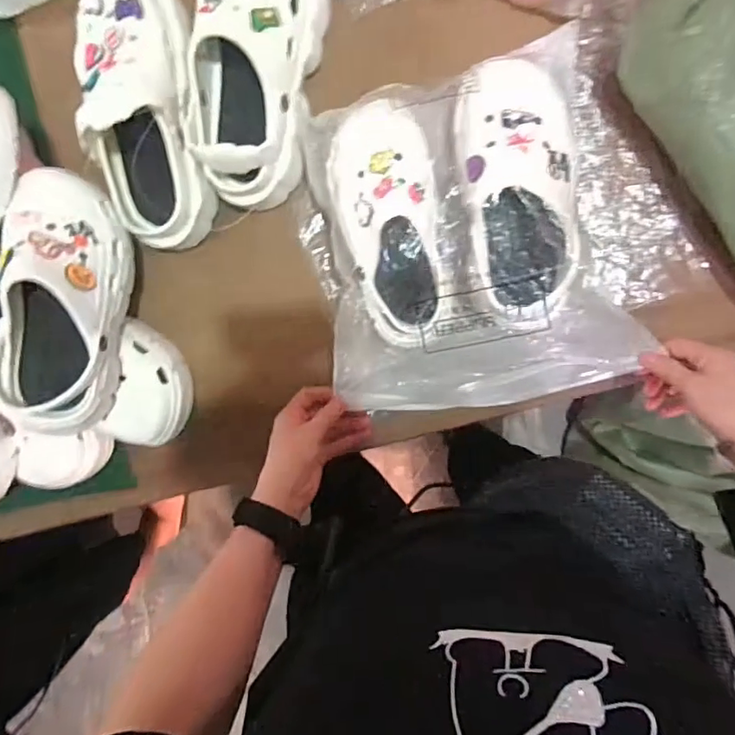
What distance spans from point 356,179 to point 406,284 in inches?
4.38

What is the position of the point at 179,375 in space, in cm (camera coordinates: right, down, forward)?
(-20.5, 0.9, 59.7)

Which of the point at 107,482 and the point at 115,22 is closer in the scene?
the point at 115,22

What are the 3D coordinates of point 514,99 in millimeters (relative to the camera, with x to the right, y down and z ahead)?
(131, -239, 489)

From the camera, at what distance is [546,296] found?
0.497 metres

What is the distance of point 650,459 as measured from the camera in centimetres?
103.4

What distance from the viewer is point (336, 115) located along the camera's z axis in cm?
52.5

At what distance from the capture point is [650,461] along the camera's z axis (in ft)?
3.396

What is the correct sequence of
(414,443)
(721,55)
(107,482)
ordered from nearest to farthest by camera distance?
(721,55)
(107,482)
(414,443)

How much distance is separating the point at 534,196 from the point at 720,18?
192 mm

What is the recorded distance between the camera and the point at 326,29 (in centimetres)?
56.7

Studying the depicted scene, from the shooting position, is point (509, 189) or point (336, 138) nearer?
point (509, 189)

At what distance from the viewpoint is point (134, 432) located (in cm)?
57.9

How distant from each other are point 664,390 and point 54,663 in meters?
0.886

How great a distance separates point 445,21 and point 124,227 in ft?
1.288

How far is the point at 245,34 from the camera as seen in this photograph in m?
0.493

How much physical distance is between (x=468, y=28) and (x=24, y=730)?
1.027 metres

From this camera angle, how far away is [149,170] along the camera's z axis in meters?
0.552

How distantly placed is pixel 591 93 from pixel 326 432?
0.427 meters

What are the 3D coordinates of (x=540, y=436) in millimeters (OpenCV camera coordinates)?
(383, 152, 1207)

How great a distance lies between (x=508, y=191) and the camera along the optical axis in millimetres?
464

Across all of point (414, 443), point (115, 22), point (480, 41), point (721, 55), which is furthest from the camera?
point (414, 443)

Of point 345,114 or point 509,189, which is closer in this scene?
point 509,189
